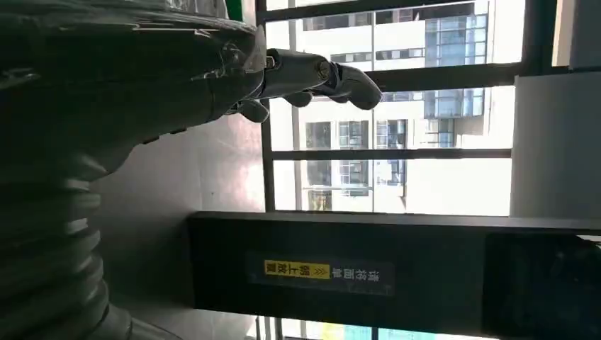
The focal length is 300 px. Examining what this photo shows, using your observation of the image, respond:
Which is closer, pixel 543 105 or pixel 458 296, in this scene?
pixel 458 296

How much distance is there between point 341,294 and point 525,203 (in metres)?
1.594

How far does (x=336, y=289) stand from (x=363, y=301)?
3.8cm

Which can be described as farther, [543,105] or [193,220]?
[543,105]

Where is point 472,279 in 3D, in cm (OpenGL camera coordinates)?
(20.2, -13.2, -36.5)

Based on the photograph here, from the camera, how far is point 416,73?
5.704 feet

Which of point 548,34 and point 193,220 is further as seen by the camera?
point 548,34

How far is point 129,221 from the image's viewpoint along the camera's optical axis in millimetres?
346

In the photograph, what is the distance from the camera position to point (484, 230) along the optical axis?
1.173ft

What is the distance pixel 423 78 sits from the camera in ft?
5.682

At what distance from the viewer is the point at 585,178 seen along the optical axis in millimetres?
1474

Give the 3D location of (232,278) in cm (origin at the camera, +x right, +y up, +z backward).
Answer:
(-11.0, -16.0, -44.8)

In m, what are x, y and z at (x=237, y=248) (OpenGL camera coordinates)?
(-0.101, -0.114, -0.441)

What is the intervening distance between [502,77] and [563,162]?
530 mm

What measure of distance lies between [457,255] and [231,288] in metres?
0.316

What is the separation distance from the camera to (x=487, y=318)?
1.198 ft

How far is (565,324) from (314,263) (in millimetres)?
298

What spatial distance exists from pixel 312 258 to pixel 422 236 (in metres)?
0.146

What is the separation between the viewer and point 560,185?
1.508 m

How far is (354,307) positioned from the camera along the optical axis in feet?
1.333

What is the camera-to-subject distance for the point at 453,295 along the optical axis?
1.221 ft
